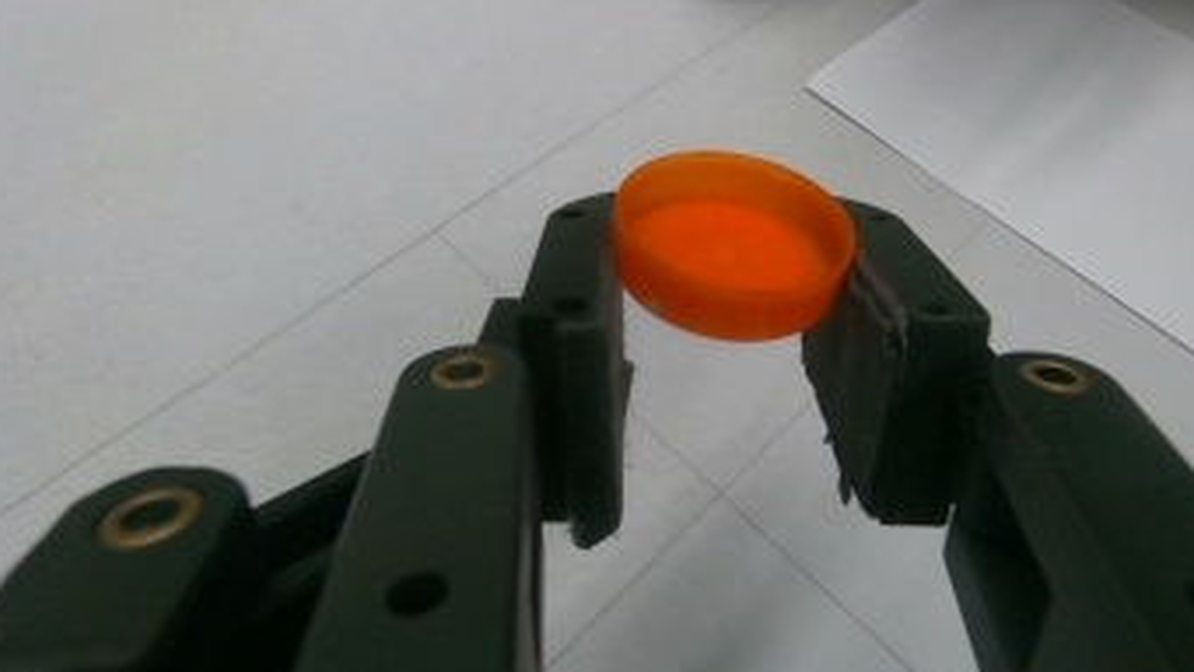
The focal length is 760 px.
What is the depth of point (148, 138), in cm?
19.0
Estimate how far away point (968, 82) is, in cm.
21.4
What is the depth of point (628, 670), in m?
0.128
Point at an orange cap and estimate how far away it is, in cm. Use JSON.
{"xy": [733, 243], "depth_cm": 10.4}
